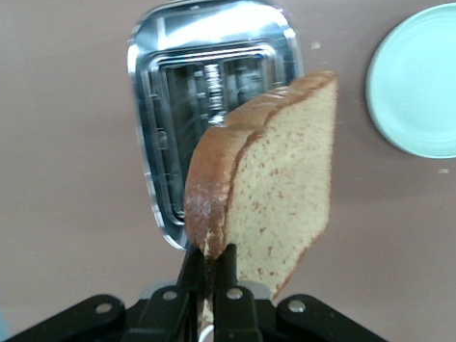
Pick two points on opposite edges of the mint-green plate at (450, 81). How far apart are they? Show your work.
Actual size ≈ 20.1 cm
Opposite edges: (451, 3), (451, 157)
Size in the image = 157 − 3 = 154 px
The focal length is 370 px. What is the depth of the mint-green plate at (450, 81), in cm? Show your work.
Depth = focal length × actual size / size in the image = 370 × 20.1 / 154 = 48.3 cm
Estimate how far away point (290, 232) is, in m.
0.20
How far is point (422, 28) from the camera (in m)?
0.47
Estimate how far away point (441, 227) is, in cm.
54.7
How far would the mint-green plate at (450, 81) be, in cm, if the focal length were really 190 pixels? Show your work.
Depth = focal length × actual size / size in the image = 190 × 20.1 / 154 = 24.8 cm
